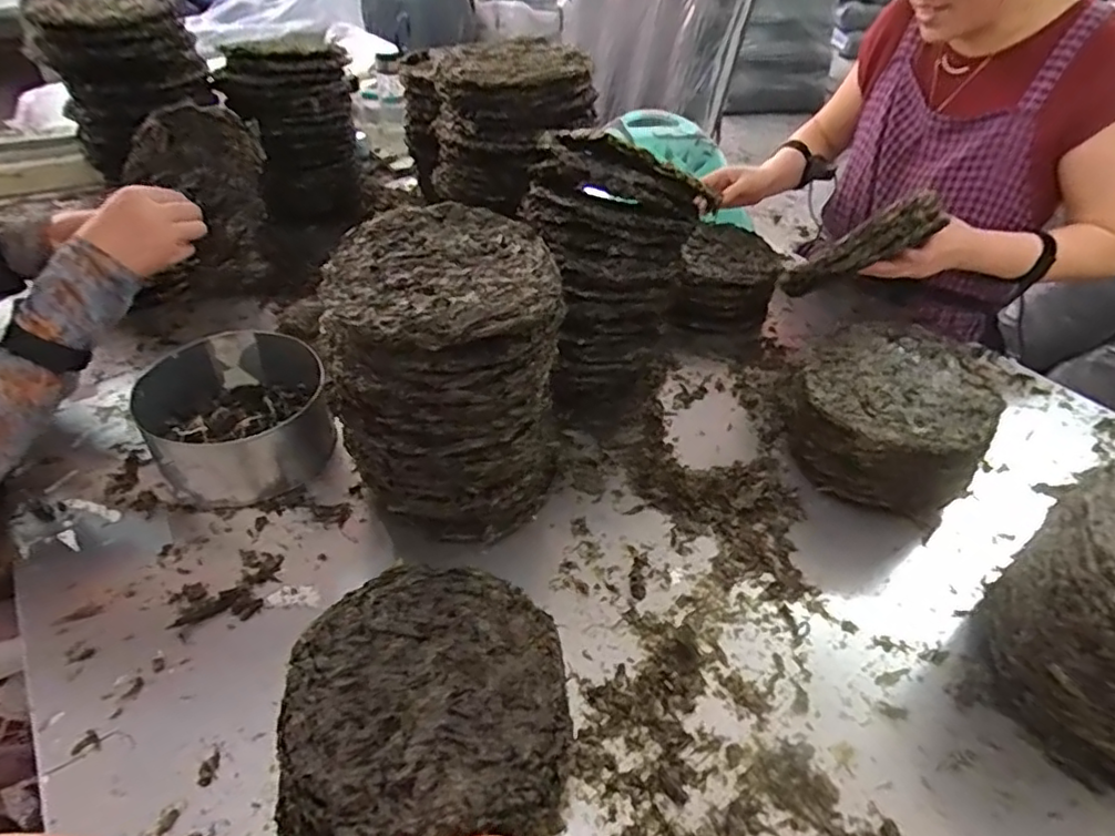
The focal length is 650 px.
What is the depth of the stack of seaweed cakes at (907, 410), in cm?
72.7
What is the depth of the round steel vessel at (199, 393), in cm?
69.5
